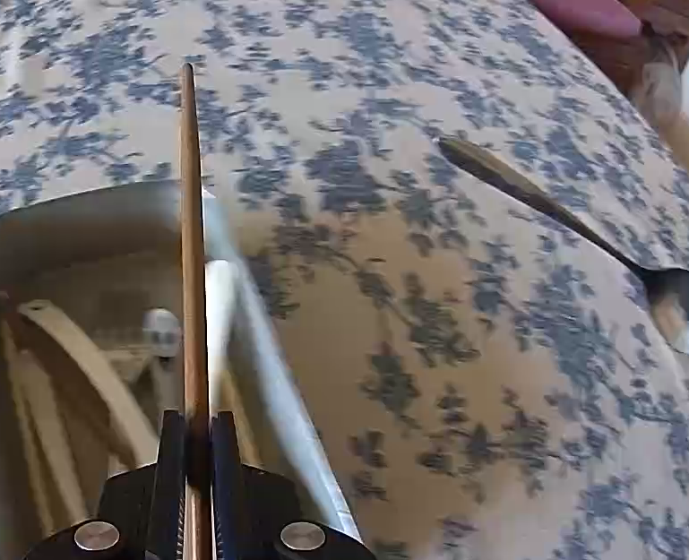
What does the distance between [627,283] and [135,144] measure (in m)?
0.36

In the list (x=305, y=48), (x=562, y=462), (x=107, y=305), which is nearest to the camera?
(x=107, y=305)

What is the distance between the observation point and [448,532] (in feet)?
0.80

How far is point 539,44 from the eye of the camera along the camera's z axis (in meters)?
0.58

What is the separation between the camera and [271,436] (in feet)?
0.78

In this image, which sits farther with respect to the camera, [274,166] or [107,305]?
[274,166]

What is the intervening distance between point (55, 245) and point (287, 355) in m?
0.13

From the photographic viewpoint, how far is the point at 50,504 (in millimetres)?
194

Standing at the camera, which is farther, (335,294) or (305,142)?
(305,142)

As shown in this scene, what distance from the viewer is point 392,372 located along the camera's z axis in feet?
0.93

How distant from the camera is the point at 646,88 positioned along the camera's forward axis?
1551 mm

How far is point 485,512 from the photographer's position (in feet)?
0.84

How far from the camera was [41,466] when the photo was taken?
201 mm

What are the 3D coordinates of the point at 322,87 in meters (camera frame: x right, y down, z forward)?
(-0.012, -0.148, 0.409)

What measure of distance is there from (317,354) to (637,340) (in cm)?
23.8

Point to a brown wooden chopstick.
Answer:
(192,237)

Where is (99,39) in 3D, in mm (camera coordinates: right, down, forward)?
(-189, -199, 385)

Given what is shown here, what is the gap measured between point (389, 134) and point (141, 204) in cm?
20.7
